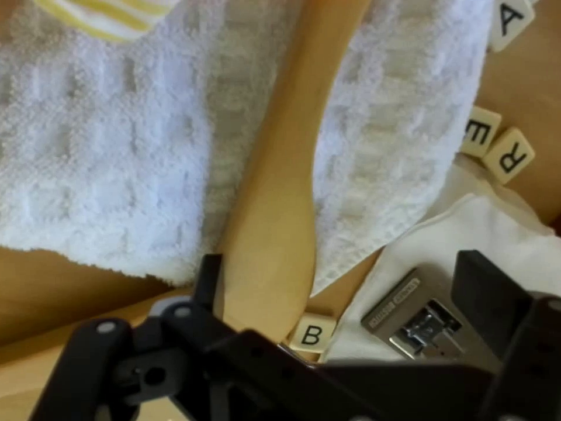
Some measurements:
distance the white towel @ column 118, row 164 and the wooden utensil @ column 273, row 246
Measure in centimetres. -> 6.1
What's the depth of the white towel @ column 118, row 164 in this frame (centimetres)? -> 13.5
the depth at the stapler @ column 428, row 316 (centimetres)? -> 19.8
